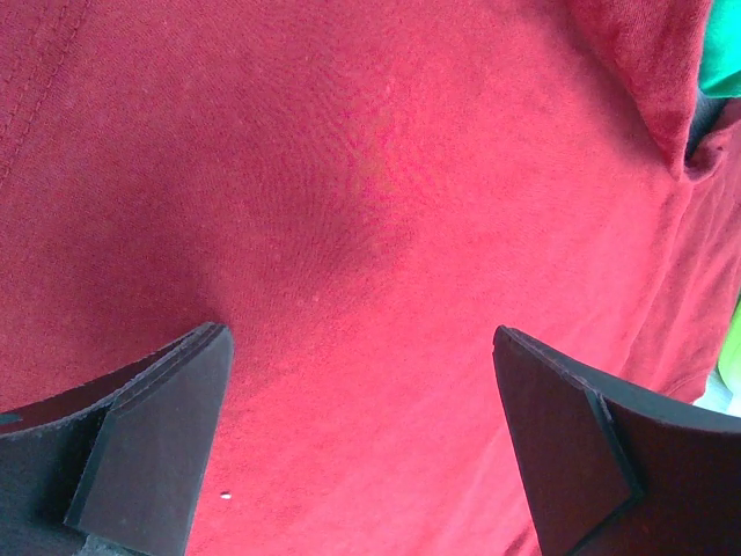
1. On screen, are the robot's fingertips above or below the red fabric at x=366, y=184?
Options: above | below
below
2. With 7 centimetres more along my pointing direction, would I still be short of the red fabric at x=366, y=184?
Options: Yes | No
No
